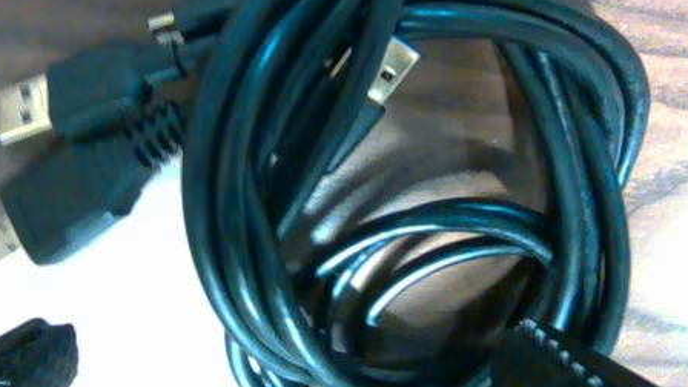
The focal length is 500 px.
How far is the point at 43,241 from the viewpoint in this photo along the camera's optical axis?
9.5cm

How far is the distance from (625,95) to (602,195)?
0.075ft

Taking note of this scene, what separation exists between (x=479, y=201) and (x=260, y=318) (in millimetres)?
60

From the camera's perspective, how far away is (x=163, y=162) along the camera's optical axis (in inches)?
3.93

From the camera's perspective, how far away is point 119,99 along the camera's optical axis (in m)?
0.090

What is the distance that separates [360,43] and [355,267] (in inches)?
2.38

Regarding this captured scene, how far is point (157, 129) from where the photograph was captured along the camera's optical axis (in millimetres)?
94

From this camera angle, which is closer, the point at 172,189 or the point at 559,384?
the point at 559,384

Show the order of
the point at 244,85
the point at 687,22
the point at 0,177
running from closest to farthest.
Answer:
the point at 244,85 < the point at 0,177 < the point at 687,22

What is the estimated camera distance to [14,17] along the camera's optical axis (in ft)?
0.305

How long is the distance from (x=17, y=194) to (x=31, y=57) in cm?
2.9

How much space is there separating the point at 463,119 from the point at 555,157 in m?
0.024

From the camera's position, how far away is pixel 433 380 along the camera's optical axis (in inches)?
5.48

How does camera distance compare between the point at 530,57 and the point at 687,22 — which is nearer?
the point at 530,57

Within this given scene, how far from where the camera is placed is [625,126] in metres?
0.124

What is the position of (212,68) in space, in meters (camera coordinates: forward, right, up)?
(0.079, -0.021, 0.020)

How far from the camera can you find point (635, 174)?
6.00 inches

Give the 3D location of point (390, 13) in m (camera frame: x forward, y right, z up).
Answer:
(0.082, 0.008, 0.030)

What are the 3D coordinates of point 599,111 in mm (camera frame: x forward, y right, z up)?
(118, 57, 19)

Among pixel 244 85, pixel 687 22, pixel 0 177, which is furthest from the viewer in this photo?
pixel 687 22

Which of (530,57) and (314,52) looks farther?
(530,57)

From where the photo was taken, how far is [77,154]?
9.4 centimetres

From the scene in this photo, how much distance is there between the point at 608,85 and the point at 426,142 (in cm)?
4.1
